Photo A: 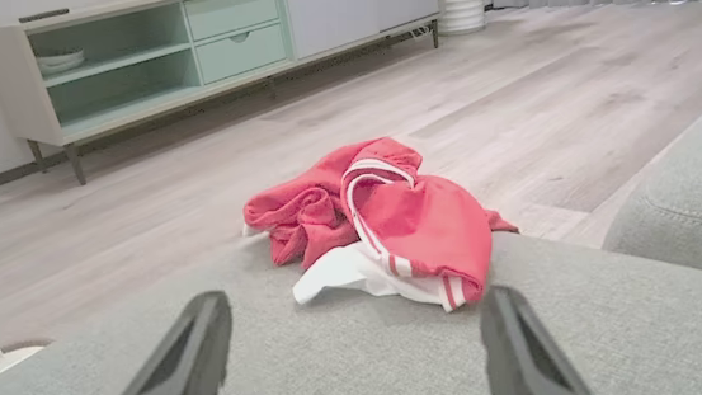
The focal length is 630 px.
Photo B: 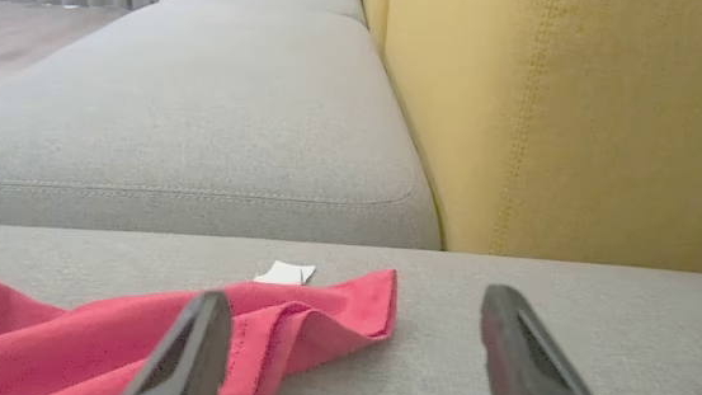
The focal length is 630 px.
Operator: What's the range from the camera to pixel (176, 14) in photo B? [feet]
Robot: Around 4.1 feet.
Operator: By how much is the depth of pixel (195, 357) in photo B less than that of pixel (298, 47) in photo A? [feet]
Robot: 8.3 feet.
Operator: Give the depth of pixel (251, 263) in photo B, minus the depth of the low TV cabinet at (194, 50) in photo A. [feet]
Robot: -6.3 feet.
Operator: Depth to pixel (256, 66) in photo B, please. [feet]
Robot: Around 2.9 feet.
